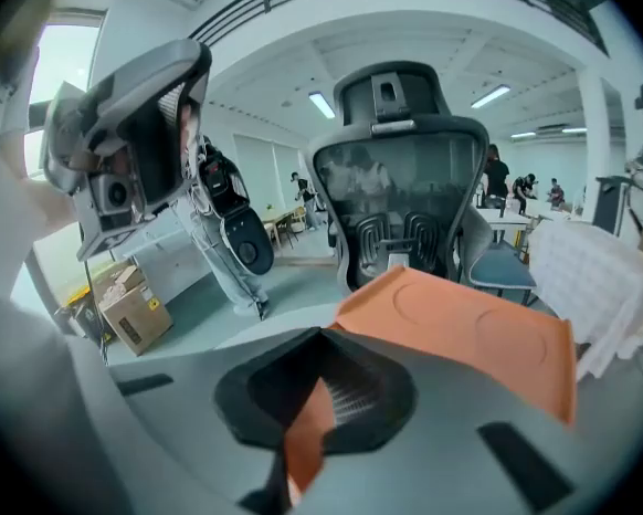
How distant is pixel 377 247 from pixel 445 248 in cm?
25.3

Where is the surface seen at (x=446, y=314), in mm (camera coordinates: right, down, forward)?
(139, 65, 155)

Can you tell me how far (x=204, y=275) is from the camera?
2.21 m

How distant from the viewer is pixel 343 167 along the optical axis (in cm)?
43.6

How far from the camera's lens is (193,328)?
1393 millimetres

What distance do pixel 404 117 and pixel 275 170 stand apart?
14.501ft

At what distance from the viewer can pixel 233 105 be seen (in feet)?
6.94

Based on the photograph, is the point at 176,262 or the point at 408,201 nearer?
the point at 408,201

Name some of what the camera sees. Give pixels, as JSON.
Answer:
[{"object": "lid", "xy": [465, 333]}]

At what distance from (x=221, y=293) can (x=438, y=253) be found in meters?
2.21

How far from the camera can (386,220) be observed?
0.52 m

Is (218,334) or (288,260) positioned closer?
(218,334)

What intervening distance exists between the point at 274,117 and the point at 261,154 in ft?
2.93

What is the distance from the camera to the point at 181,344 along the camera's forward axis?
121.5 centimetres

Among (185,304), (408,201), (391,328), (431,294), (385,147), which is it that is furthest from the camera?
(185,304)

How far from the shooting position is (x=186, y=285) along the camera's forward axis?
193.7 centimetres

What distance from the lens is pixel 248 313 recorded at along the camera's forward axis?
5.210 feet

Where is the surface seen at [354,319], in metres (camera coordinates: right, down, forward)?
(0.036, 0.070, 0.180)
